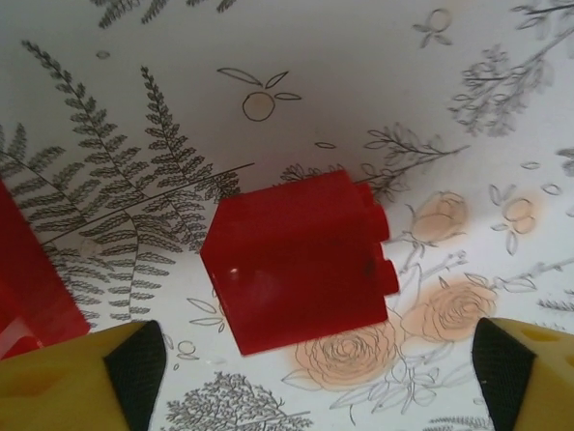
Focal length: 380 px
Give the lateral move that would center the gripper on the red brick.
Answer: left 0.6 cm
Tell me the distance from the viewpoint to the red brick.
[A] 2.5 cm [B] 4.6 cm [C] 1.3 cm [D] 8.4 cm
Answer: D
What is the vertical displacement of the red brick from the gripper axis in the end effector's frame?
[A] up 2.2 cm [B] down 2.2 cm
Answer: A
